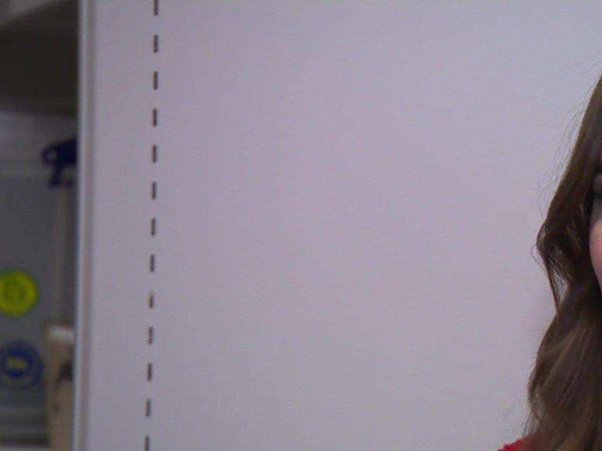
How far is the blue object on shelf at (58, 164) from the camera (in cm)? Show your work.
Endpoints: (59, 140), (59, 185)
True size: about 3.3 cm
Size in pixels = 185 - 140 = 45 px
Focal length: about 2460 px
Distance = focal length * true size / size in pixels = 2460 * 3.3 / 45 = 180.4 cm
